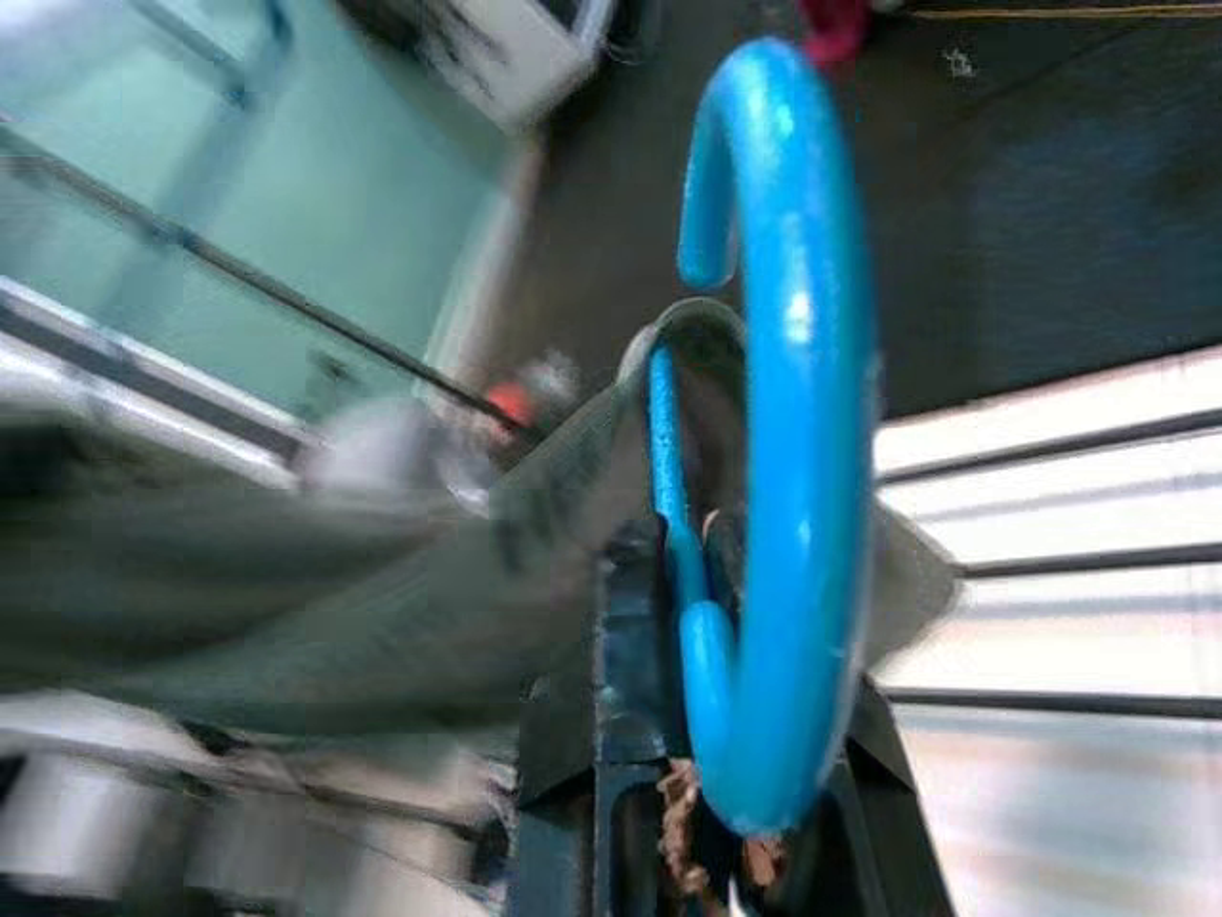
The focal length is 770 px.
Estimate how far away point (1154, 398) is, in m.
0.699
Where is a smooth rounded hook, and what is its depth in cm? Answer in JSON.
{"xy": [774, 421], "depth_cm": 4.7}
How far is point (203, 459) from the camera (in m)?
0.208
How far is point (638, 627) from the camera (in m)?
0.075
